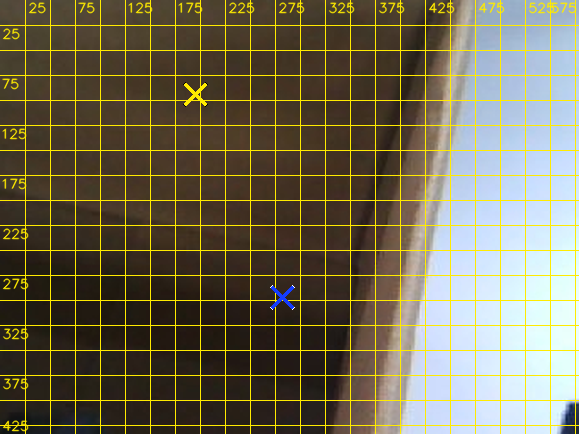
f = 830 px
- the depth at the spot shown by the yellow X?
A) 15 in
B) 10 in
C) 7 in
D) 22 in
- A)
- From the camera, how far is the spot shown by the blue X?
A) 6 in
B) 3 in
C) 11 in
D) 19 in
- D)
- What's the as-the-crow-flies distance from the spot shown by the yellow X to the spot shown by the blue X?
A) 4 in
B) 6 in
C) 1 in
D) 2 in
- B)
